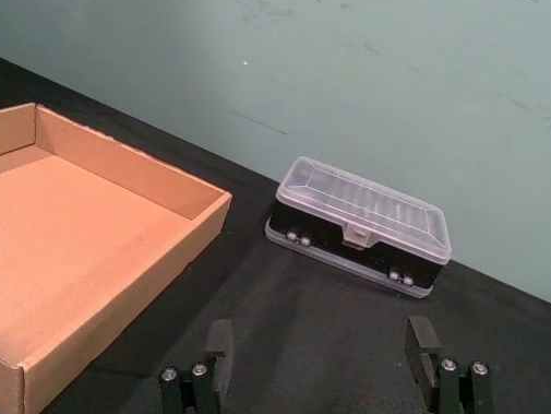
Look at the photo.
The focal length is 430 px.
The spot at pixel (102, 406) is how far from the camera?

219 mm.

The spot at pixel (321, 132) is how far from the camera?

719 mm.

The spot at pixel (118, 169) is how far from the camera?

374 mm.

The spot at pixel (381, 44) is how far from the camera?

628 mm.

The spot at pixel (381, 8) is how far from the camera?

607 mm.

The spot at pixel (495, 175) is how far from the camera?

644 mm.

